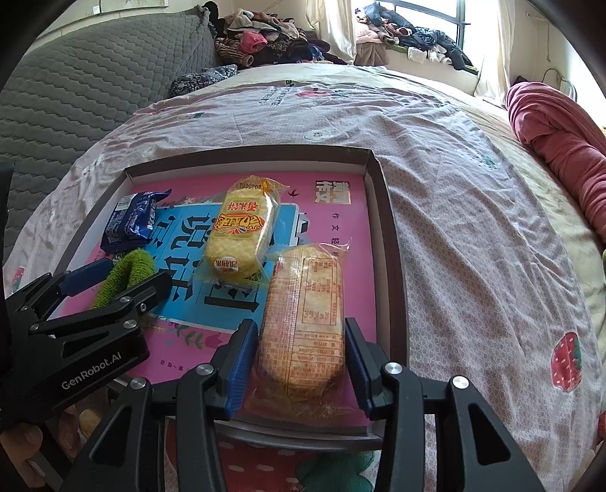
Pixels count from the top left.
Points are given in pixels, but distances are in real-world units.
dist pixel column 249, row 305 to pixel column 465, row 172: 28.7 cm
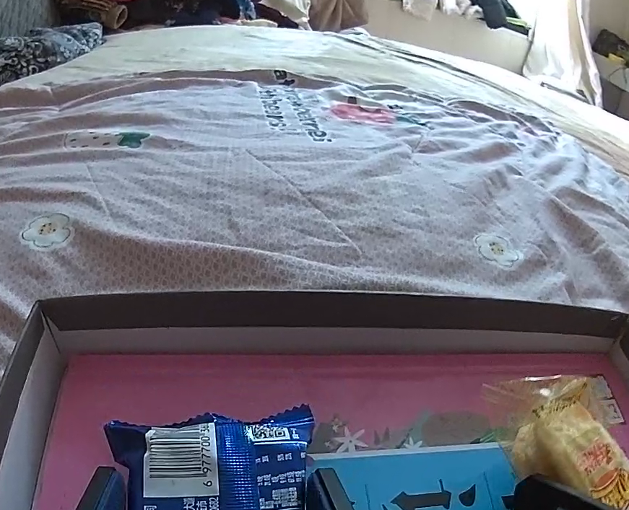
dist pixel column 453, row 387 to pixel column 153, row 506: 13.5 cm
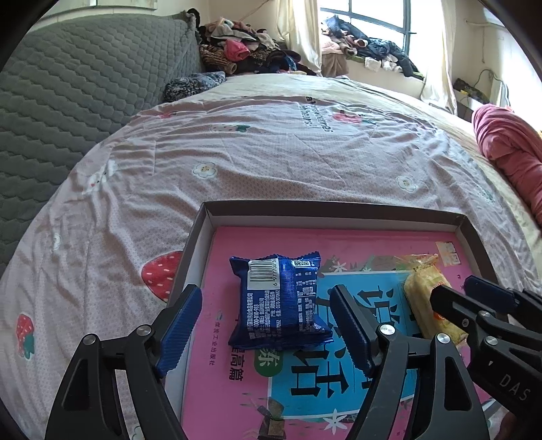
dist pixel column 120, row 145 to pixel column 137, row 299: 38.5 cm
